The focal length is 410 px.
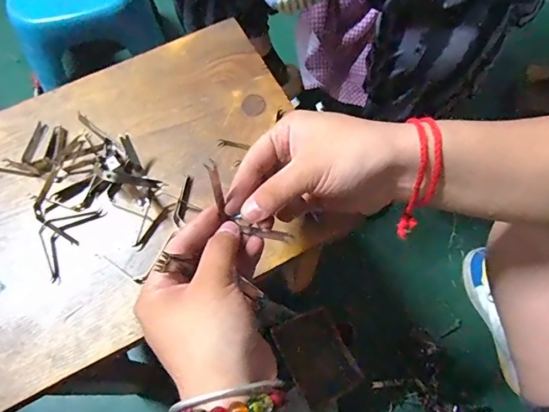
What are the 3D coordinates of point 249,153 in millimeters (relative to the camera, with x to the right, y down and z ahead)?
(-19, -39, 306)

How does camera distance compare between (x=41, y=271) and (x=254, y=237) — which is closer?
(x=254, y=237)

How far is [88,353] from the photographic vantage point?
1.115 feet

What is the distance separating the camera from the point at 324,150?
10.79 inches

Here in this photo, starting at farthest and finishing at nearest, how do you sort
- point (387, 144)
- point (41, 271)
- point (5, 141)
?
point (5, 141), point (41, 271), point (387, 144)

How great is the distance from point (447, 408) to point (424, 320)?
143mm

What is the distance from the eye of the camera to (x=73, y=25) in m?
0.83

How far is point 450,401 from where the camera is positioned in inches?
26.44

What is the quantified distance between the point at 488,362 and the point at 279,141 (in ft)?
2.06

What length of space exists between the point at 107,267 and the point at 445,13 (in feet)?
1.30

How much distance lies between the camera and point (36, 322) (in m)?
0.35

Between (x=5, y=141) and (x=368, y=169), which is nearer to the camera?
(x=368, y=169)

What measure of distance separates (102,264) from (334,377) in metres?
0.46

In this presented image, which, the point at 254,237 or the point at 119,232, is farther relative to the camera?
the point at 119,232

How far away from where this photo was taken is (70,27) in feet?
2.71

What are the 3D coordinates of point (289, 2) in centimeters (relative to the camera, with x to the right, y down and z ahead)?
(1.5, -20.0, 40.1)

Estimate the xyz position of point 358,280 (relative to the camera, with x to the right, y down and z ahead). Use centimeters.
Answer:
(15.4, 13.6, 74.7)

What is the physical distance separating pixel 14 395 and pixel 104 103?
0.946 ft

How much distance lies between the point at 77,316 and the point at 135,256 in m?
0.07

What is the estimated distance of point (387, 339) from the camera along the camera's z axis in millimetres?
712

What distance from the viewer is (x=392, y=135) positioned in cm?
27.1

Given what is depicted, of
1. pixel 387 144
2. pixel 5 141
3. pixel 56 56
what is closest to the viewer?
pixel 387 144

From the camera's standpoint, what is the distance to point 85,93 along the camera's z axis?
1.461ft
